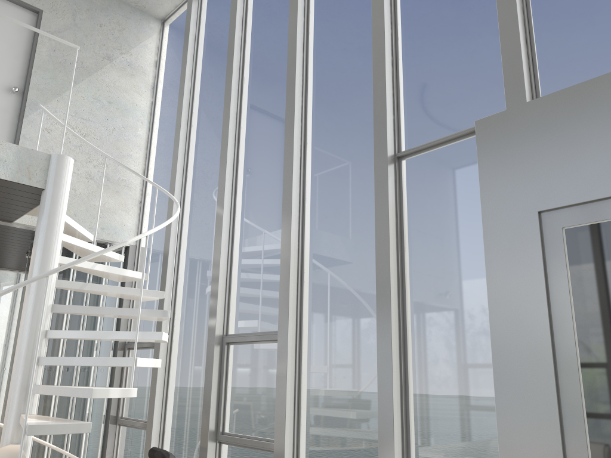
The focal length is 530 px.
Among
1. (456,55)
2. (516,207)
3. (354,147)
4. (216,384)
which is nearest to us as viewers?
(516,207)

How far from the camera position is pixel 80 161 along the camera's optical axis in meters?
5.76

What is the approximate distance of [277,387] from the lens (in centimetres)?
371

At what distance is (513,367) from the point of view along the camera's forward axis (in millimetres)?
2533

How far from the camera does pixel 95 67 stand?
6.09 m

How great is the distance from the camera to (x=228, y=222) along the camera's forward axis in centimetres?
470

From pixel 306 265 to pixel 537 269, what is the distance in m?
1.77

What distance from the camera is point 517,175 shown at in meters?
2.72

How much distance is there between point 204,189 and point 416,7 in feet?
8.62

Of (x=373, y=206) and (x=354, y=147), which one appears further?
(x=354, y=147)

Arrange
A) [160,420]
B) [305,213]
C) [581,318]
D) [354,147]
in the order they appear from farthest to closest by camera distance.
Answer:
1. [160,420]
2. [305,213]
3. [354,147]
4. [581,318]

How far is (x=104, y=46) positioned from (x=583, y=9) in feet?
17.2

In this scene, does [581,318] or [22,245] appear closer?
[581,318]

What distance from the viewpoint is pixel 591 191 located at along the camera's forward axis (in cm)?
243

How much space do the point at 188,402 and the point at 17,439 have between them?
1.38m

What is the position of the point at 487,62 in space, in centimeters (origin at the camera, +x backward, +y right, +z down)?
(-313, 107, -98)

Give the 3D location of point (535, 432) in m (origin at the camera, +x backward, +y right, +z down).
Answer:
(-2.40, 1.04, 0.92)

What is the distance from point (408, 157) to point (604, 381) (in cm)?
171

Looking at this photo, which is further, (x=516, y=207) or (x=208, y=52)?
(x=208, y=52)

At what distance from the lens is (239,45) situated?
17.1ft

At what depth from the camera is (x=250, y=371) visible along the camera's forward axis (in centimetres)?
414

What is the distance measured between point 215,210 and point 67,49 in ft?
8.89

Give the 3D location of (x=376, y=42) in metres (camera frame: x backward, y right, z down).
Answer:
(-3.69, 0.50, -1.30)
